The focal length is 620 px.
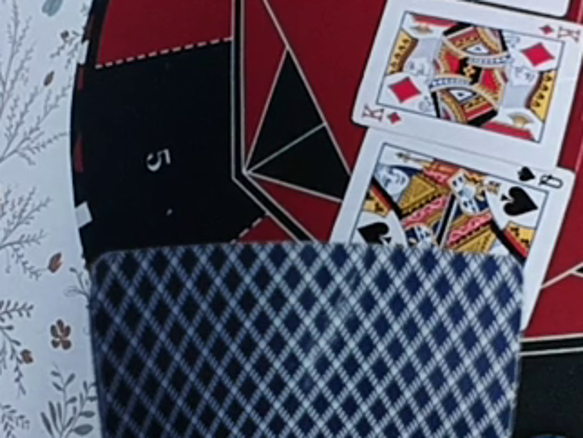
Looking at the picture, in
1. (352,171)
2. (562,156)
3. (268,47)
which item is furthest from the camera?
(268,47)

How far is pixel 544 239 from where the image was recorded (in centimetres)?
21.1

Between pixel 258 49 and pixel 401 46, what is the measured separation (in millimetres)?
69

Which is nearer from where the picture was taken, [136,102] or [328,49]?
[328,49]

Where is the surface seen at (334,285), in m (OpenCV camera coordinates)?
(0.005, 0.008, 0.071)

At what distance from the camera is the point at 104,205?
30.4cm

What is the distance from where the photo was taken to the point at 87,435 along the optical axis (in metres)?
0.29

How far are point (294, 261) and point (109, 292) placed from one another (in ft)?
0.07

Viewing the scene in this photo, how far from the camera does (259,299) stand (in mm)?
71

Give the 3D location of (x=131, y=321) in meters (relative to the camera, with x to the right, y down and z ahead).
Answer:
(-0.019, 0.012, 0.071)

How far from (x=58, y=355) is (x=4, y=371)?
0.05 metres

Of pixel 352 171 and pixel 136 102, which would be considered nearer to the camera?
pixel 352 171

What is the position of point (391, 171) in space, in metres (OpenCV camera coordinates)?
(0.039, -0.019, 0.240)

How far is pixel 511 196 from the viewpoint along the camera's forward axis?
219mm

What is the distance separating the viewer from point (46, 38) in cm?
34.9

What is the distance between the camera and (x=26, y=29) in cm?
36.0

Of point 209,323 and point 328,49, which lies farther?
point 328,49

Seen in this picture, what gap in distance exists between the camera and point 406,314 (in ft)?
0.23

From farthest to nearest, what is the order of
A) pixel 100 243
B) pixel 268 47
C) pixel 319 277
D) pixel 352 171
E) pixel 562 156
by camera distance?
pixel 100 243, pixel 268 47, pixel 352 171, pixel 562 156, pixel 319 277

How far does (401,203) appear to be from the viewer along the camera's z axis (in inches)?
9.33

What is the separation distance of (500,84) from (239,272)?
184mm

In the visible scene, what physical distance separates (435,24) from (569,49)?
5.6 cm

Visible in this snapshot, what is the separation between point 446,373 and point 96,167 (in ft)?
0.89
